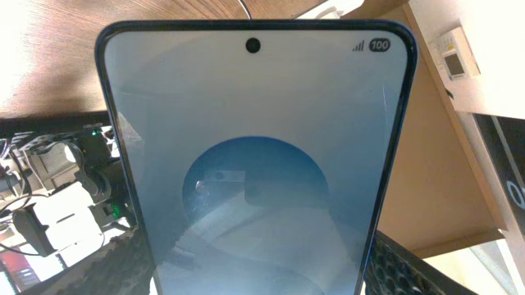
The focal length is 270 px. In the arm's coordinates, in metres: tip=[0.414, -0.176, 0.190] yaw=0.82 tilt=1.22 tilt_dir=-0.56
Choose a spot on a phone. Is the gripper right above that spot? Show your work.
Phone: at (257, 105)
Where the gripper would land: (260, 242)
Offset right in the image ≈ 0.020 m
Offset up in the image ≈ 0.027 m
Image right, in the arm's axes = (cos(yaw), sin(yaw)) = (cos(0.82), sin(0.82)) = (0.682, 0.731)
Image up, in the arm's axes = (-sin(yaw), cos(yaw)) = (-0.731, 0.682)
Move = offset right × image right + offset up × image up = 0.020 × (0.682, 0.731) + 0.027 × (-0.731, 0.682) = (-0.006, 0.033) m
Target = tip + move = (0.414, -0.176) + (-0.006, 0.033) = (0.408, -0.143) m
Distance to move = √((-0.006)² + 0.033²) = 0.034 m
Lined up (within 0.02 m)? 0.034 ≥ 0.02, so no
